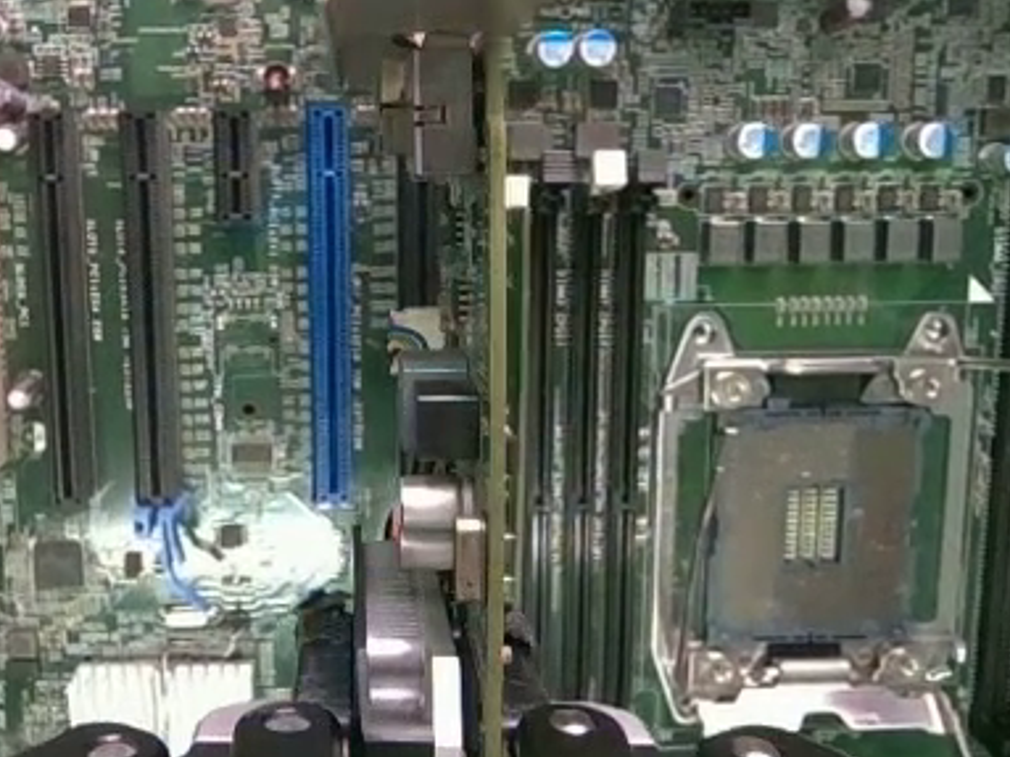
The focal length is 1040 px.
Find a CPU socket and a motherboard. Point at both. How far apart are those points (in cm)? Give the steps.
CPU socket: at (810, 468), depth: about 24.7 cm
Motherboard: at (839, 151), depth: about 23.8 cm
Gap across the image: about 7.4 cm
Depth gap = 24.7 - 23.8 = 0.9 cm
Distance = sqrt(gap across the image^2 + depth gap^2) = sqrt(7.4^2 + 0.9^2) = 7.5 cm
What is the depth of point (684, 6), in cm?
22.8
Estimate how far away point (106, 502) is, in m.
0.247
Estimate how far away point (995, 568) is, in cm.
24.9
